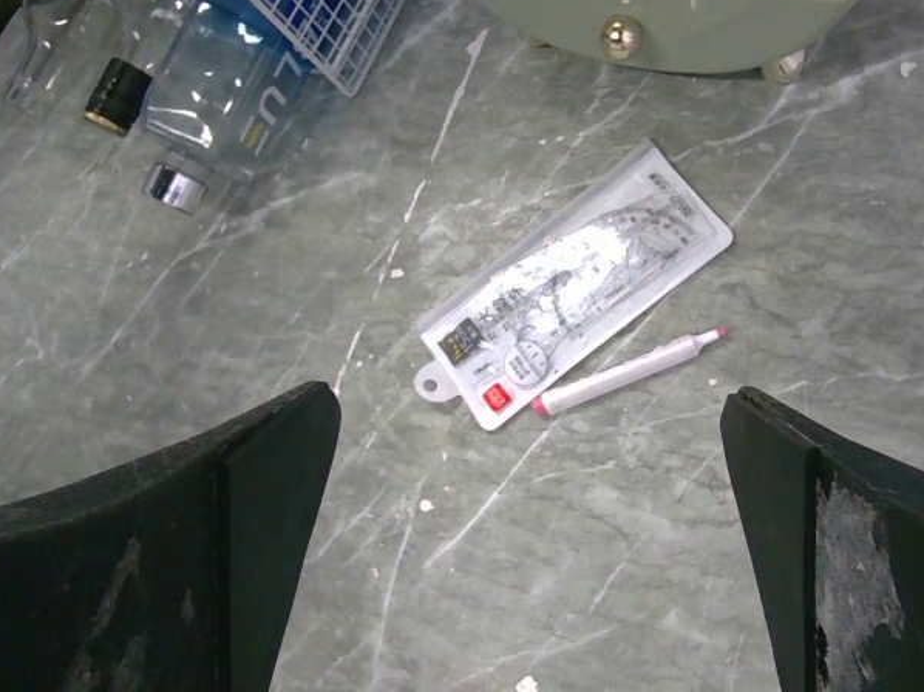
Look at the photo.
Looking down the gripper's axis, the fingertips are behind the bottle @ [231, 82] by 0.305 meters.
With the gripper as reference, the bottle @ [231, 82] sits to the left.
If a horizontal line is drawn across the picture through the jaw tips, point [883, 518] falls below it.
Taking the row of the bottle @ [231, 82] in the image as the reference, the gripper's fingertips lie below it.
